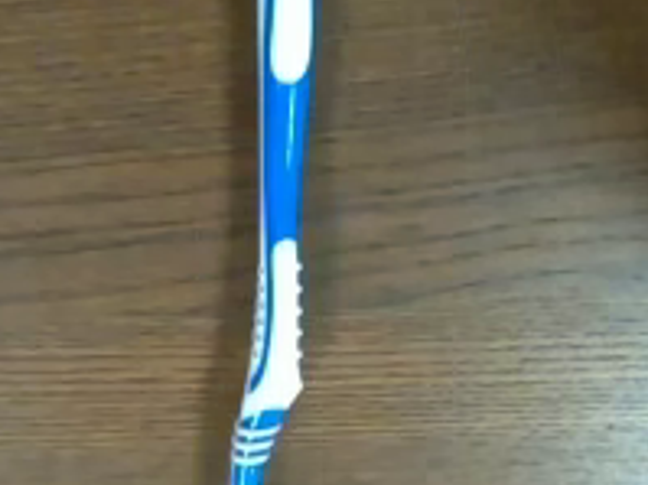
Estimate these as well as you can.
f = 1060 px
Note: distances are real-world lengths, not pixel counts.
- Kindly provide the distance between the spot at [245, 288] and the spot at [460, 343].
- 4.8 centimeters
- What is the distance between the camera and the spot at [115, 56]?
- 19.7 centimeters
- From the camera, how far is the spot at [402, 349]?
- 22.7 centimeters
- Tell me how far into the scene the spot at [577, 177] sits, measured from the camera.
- 21.6 centimeters
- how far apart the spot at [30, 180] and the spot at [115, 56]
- 3.0 centimeters
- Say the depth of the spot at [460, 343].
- 22.8 centimeters
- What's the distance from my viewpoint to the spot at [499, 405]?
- 23.4 centimeters
